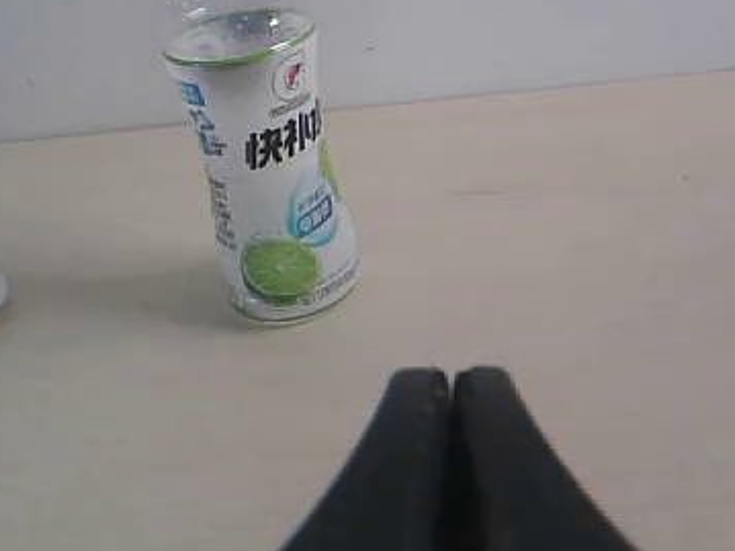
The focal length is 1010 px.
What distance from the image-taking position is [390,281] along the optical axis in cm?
52.3

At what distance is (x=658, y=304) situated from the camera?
0.465 metres

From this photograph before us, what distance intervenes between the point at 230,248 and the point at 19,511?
0.461ft

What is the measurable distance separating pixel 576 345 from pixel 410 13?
312mm

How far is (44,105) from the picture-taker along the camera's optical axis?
75.0 centimetres

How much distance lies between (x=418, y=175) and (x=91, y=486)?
0.273 m

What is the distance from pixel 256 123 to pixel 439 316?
0.128m

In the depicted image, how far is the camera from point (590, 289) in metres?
0.484

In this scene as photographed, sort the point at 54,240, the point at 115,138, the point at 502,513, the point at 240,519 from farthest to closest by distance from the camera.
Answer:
the point at 115,138 → the point at 54,240 → the point at 240,519 → the point at 502,513

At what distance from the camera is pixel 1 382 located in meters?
0.509

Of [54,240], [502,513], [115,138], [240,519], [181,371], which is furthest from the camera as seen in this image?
[115,138]

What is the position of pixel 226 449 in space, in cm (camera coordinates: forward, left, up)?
(43.8, 5.8, -7.2)

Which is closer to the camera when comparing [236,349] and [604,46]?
[236,349]

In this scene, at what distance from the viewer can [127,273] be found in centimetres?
57.8

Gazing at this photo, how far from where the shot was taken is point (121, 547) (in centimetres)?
40.5

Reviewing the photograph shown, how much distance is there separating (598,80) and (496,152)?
0.387 feet

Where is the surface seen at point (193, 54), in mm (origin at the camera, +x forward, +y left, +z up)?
(432, 75, 95)

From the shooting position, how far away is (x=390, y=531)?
81 millimetres

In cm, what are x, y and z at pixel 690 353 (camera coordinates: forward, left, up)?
(43.2, -13.9, -3.4)

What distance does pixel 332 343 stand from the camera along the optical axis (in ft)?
1.595

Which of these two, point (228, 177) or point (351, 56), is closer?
point (228, 177)

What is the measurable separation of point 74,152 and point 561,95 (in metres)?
0.348
